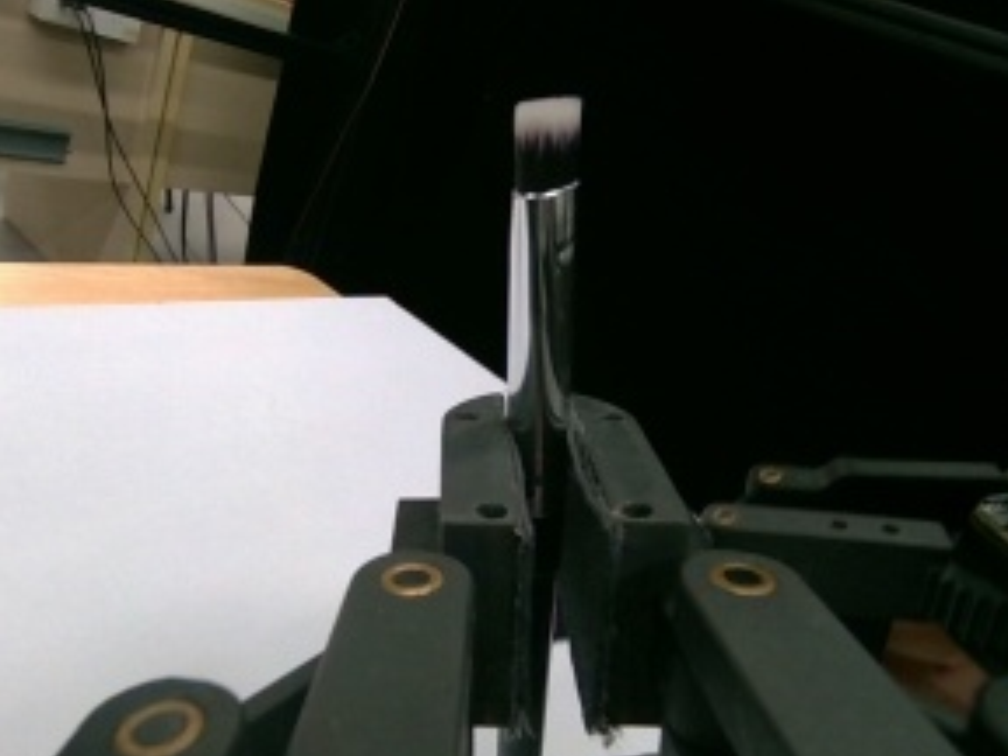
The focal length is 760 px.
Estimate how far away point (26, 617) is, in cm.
24.1
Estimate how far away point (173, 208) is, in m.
1.70
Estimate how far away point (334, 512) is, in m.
0.35
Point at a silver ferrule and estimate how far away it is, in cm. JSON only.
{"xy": [540, 302], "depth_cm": 9.0}
